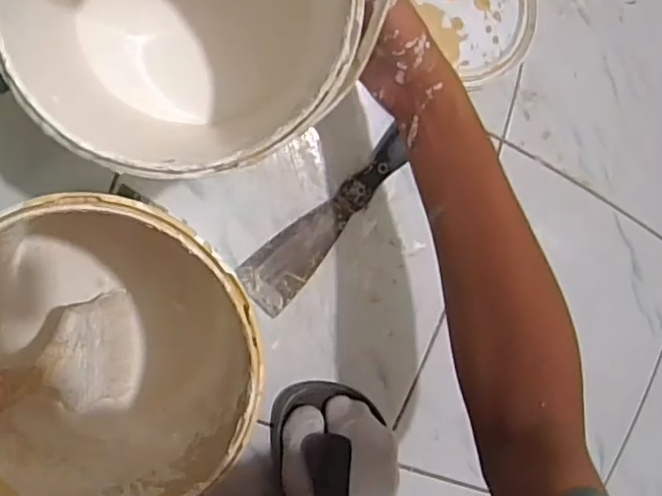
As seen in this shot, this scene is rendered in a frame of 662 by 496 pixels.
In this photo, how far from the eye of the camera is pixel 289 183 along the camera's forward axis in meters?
0.496

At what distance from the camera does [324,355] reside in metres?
0.519

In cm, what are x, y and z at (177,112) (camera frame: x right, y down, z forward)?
(-10.4, -9.5, 41.7)

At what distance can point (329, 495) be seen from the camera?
0.476 metres

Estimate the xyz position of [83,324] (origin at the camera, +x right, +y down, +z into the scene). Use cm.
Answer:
(-16.9, 5.3, 40.5)

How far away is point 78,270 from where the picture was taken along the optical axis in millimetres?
446

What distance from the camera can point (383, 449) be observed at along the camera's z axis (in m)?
0.503

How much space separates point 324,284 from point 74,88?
0.247 m

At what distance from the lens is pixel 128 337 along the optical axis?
457mm

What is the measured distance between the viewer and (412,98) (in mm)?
393

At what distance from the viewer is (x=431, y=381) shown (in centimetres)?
54.8

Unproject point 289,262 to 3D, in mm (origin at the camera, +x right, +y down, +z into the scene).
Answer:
(-33, 12, 500)

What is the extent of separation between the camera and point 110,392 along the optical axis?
0.440 metres
